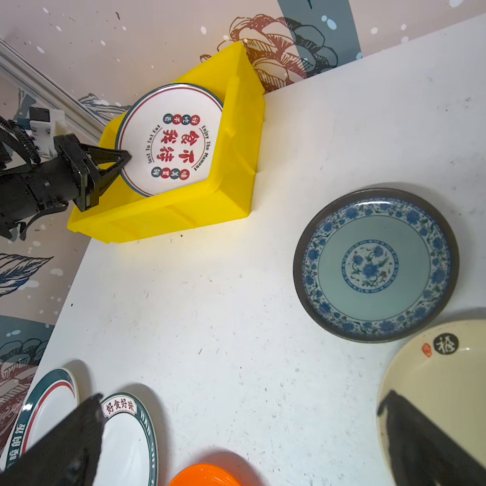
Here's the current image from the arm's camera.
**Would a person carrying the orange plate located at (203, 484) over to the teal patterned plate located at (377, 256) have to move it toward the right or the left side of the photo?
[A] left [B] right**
[B] right

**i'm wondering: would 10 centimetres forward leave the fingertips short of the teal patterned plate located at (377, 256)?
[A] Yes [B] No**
[A] Yes

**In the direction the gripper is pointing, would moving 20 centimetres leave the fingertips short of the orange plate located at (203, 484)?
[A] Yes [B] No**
[B] No

